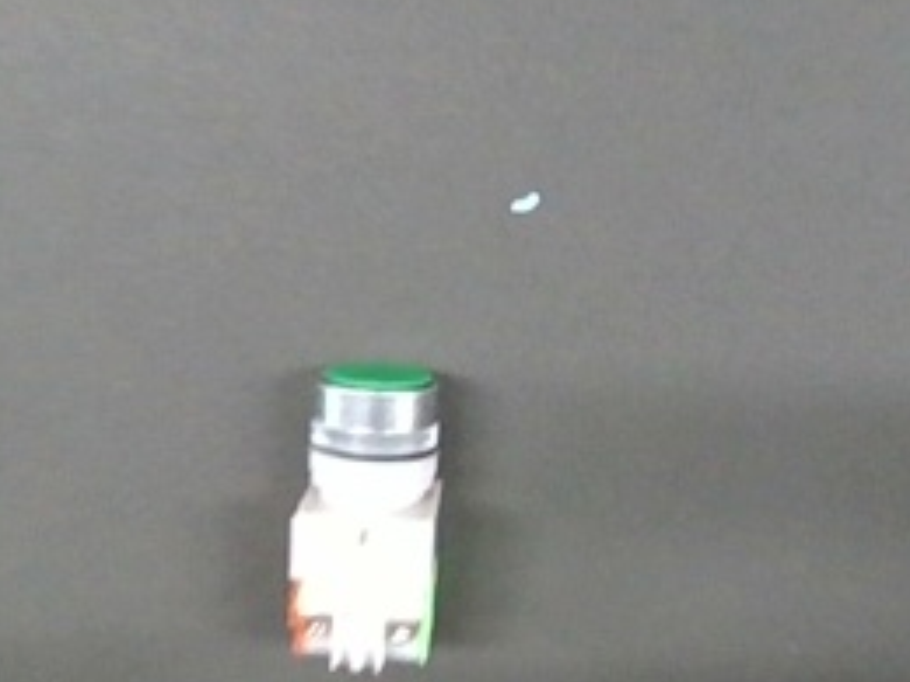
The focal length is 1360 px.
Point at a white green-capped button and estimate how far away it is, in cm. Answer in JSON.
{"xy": [369, 519], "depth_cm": 28.5}
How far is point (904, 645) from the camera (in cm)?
32.6
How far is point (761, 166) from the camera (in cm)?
30.1
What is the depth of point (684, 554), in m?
0.322
